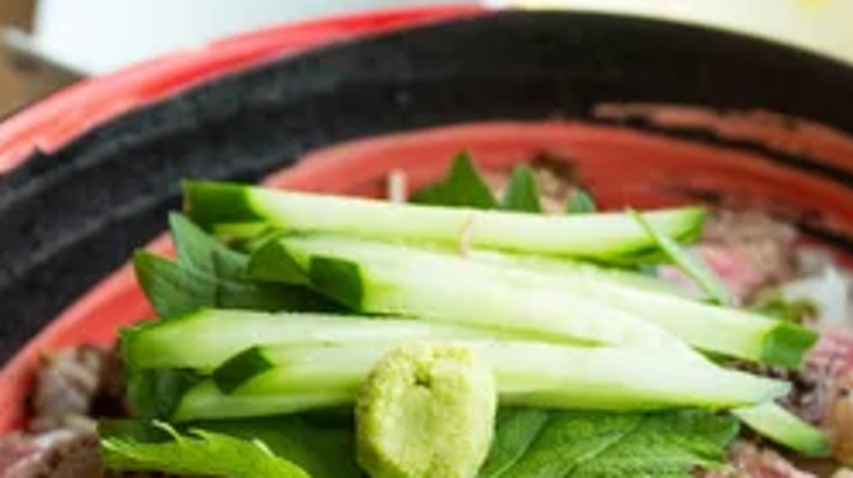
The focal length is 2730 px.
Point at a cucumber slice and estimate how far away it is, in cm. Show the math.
Location: (510, 383)
Edges: (180, 397), (779, 383)
Size in pixels = √((779 - 180)² + (397 - 383)²) = 599 px
Real size ≈ 7.3 cm
Distance from the camera = focal length × real size / size in pixels = 2730 × 7.3 / 599 = 33.3 cm
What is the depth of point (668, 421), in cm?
34.3
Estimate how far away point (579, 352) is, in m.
0.338
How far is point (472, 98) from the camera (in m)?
0.397
